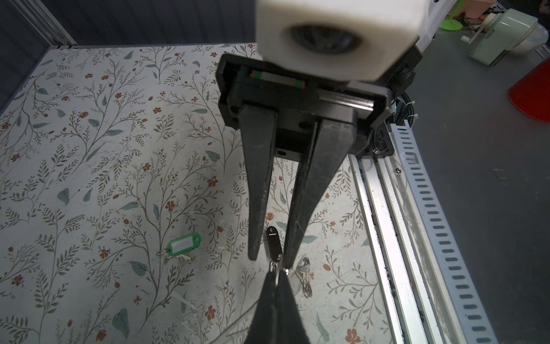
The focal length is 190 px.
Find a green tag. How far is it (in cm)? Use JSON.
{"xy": [188, 242], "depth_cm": 29.1}
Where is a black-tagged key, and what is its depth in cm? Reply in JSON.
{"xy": [273, 242], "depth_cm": 28.6}
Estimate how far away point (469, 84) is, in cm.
43.9
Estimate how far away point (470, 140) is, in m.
0.37
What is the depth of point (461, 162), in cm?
35.4
